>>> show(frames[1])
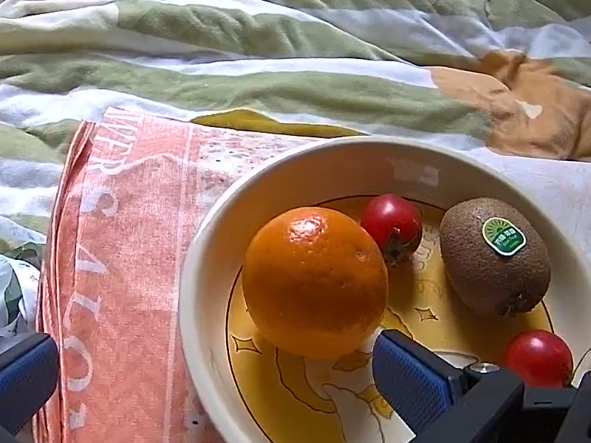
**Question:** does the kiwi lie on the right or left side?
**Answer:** right

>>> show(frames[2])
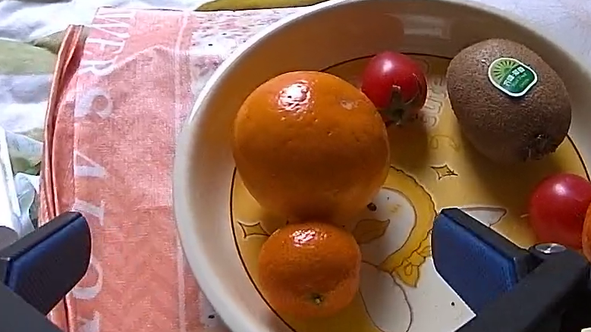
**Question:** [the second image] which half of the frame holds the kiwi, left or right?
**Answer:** right

